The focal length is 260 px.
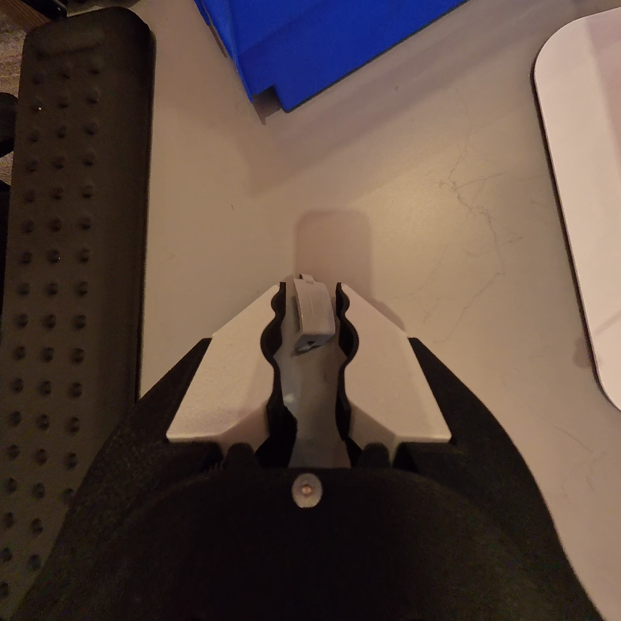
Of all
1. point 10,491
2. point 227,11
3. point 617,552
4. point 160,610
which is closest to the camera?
point 160,610

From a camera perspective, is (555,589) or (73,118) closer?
(555,589)

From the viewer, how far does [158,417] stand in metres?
0.07

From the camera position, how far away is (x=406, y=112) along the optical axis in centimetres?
16.3

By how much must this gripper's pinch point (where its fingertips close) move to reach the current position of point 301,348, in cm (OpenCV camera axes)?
(-0.6, 3.7, 0.4)

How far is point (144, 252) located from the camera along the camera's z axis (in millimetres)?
189

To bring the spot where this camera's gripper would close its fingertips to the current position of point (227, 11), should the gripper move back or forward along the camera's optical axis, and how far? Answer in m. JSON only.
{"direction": "back", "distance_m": 0.046}

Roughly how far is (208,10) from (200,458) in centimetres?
20.3

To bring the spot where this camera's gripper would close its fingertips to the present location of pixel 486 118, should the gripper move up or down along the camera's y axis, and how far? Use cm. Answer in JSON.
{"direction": "up", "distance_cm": 10.0}

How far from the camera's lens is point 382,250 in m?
0.16

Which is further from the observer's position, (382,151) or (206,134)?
(206,134)

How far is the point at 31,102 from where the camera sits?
0.605 ft

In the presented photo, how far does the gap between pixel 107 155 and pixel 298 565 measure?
0.772 feet

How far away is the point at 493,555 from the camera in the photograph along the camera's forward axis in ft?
0.14

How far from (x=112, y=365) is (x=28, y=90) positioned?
0.21 metres

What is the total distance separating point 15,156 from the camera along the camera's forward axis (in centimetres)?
18.4

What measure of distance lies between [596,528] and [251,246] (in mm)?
248

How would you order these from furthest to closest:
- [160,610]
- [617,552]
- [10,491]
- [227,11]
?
[10,491] → [617,552] → [227,11] → [160,610]

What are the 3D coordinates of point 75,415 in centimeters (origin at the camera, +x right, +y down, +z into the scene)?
(-14.9, 6.7, 16.5)

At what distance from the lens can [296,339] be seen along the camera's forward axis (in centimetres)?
14.8

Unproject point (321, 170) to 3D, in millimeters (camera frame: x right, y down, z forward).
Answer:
(8, -92, 170)

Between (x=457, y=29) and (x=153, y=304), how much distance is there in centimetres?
26.4

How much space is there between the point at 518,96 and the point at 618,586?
0.27 meters

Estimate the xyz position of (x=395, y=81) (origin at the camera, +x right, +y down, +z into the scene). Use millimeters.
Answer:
(54, -146, 166)

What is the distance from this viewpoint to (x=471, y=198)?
0.15m

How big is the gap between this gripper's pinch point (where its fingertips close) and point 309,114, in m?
0.12

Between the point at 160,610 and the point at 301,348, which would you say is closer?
the point at 160,610
